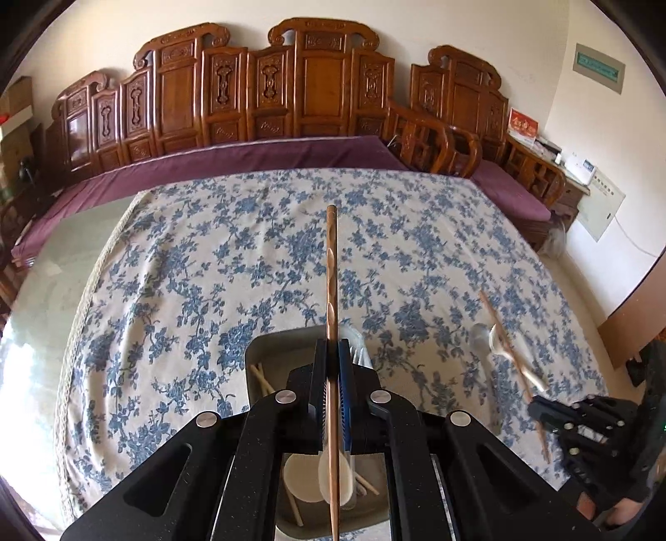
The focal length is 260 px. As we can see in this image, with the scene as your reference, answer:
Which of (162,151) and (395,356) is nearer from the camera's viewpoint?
(395,356)

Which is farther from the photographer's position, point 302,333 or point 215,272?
point 215,272

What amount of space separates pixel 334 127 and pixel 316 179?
0.715 metres

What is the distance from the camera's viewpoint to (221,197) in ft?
1.627

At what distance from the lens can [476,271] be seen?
0.423m

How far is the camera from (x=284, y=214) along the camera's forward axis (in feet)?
1.535

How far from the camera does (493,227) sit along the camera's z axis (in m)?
0.536

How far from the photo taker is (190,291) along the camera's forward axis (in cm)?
34.1

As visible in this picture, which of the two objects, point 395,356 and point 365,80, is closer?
point 395,356

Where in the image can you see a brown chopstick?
[332,291]

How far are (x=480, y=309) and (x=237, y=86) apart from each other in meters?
1.267

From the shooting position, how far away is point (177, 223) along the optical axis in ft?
1.433

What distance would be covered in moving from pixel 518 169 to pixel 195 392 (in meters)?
1.721

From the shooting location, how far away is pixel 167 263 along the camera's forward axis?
0.373m

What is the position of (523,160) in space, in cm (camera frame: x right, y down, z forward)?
(110.4, -71.2, 104.1)

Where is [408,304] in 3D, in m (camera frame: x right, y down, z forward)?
(0.110, 0.031, 0.362)

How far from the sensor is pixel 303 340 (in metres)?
0.279

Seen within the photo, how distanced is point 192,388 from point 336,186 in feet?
1.621
